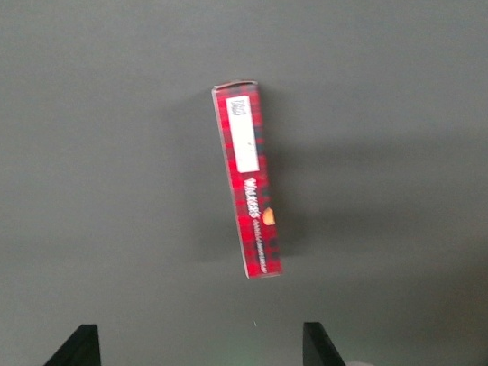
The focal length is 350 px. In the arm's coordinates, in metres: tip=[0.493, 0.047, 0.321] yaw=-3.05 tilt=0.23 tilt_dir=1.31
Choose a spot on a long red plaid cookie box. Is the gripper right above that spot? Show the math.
Long red plaid cookie box: at (236, 99)
Going straight down, the gripper lands at: (228, 183)
Gap right in the picture ≈ 0.009 m
Gap up in the picture ≈ 0.085 m
Picture right, in the arm's axes = (cos(yaw), sin(yaw)) = (cos(-3.05), sin(-3.05)) = (-0.996, -0.091)
Picture up, in the arm's axes = (-sin(yaw), cos(yaw)) = (0.091, -0.996)
Move = gap right * picture right + gap up * picture up = 0.009 * (-0.996, -0.091) + 0.085 * (0.091, -0.996) = (-0.001, -0.085) m
Goal = tip + move = (0.493, 0.047) + (-0.001, -0.085) = (0.492, -0.038) m
Length of the move = sqrt((-0.001)^2 + (-0.085)^2) = 0.085 m
Lined up (within 0.02 m)? 0.085 >= 0.02, so no
